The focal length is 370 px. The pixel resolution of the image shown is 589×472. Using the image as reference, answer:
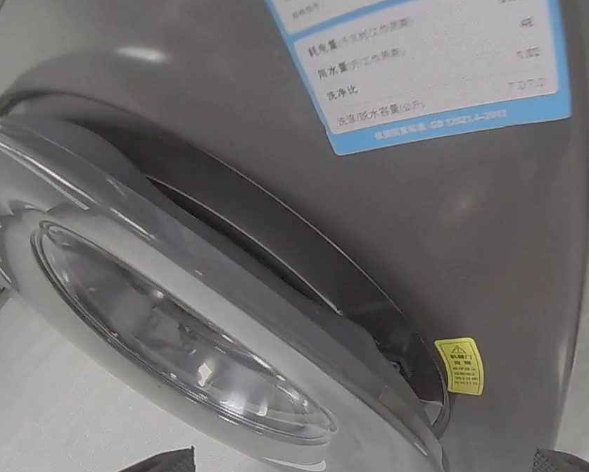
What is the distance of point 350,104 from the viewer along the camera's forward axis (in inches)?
3.84

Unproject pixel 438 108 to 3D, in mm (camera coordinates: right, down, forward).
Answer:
(36, -33, 87)

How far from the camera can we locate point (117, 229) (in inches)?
4.27

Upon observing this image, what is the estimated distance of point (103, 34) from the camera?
0.116 m

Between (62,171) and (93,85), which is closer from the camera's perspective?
(62,171)

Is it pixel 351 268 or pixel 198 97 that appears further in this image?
pixel 351 268

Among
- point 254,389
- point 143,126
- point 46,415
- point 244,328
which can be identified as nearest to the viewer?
point 244,328

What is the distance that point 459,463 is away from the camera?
26.1cm

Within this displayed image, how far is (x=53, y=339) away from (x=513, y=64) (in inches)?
83.28

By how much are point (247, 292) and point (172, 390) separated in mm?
384

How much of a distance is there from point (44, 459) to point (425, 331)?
144.8 cm

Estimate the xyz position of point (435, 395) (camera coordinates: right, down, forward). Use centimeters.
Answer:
(8.0, 9.2, 18.9)

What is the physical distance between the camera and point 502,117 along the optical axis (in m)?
0.080

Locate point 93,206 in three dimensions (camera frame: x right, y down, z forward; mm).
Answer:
(-61, -9, 106)

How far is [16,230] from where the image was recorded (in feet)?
0.843

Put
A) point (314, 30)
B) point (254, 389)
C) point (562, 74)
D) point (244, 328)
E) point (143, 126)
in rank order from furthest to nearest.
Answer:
1. point (254, 389)
2. point (143, 126)
3. point (244, 328)
4. point (314, 30)
5. point (562, 74)

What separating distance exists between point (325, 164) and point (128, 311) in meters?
0.386

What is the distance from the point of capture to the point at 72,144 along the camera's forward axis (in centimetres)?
11.8

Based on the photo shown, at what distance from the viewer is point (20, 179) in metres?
0.120

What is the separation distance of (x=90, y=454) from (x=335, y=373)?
1197mm

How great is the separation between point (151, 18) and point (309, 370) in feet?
0.406

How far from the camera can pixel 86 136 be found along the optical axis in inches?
5.11

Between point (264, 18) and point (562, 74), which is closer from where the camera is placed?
point (562, 74)
